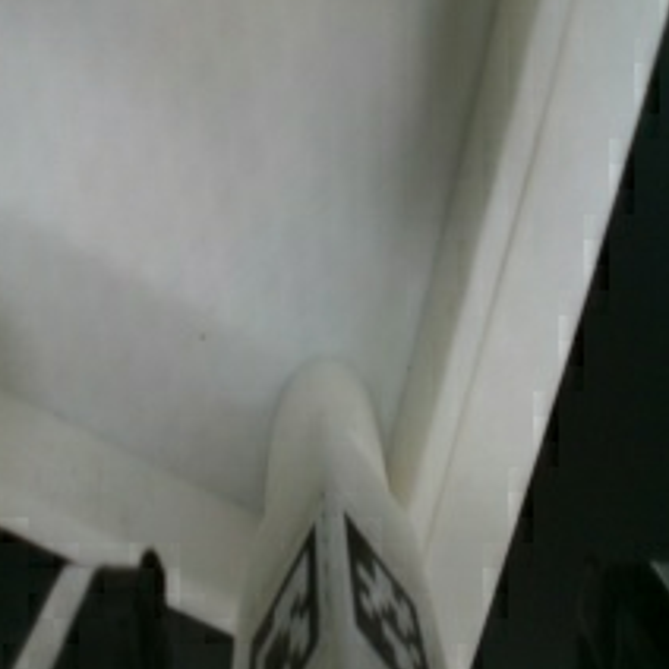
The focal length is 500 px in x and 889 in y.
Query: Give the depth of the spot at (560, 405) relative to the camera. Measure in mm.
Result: 156 millimeters
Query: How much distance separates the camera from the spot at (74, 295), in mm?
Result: 141 millimeters
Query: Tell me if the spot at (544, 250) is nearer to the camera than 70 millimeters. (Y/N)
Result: N
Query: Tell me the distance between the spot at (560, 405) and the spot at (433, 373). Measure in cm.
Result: 5.2 centimeters
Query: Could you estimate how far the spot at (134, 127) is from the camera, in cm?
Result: 13.3 centimeters
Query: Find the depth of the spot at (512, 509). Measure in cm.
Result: 13.1 centimeters
